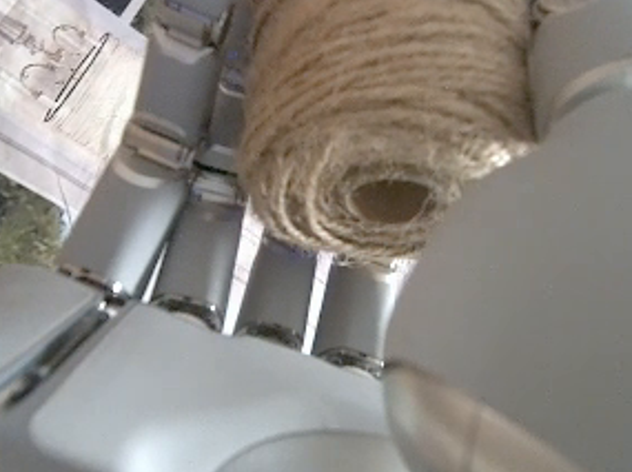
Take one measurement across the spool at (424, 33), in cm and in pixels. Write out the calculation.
Actual span ≈ 5.1 cm
Opposite edges: (255, 32), (530, 35)
Apparent span = √((530 - 255)² + (35 - 32)²) = 275 px
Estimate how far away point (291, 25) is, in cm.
8.9
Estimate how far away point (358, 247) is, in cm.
11.0
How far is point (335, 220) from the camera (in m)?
0.10
